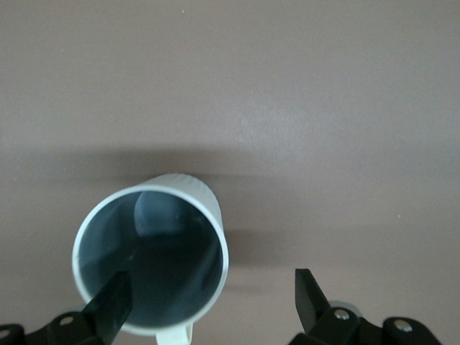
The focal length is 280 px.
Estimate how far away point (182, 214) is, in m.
0.237
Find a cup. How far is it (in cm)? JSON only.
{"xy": [157, 230], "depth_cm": 23.7}
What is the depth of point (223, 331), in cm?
25.0
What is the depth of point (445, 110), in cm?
23.6
